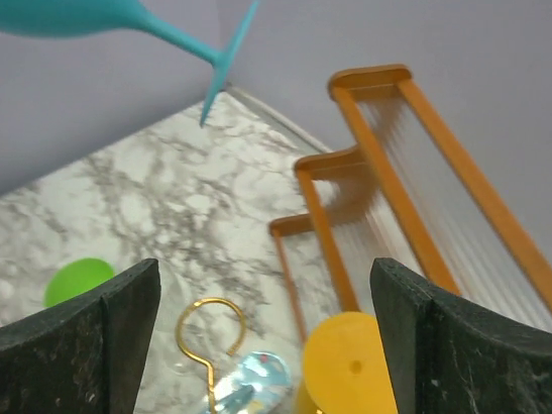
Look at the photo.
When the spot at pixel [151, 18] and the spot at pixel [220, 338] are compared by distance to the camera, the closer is the spot at pixel [151, 18].
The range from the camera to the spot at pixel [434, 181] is 40.7cm.
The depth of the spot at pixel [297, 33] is 75.5cm.
